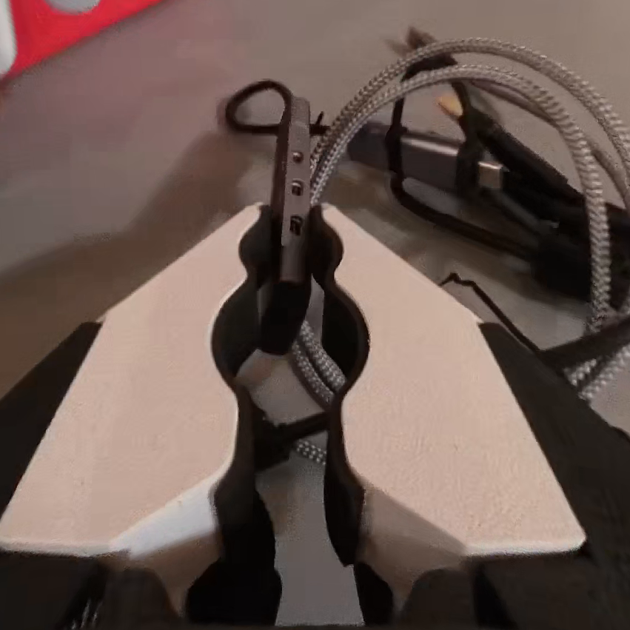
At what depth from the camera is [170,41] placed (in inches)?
11.33

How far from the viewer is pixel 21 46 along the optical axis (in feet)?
0.910

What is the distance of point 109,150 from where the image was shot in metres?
0.253

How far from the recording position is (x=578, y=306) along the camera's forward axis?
188 millimetres

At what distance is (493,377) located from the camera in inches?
3.44

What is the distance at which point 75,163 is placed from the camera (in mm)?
252

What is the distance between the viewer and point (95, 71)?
0.284m

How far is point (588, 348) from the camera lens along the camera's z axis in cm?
14.0

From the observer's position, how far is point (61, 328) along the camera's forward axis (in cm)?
21.0
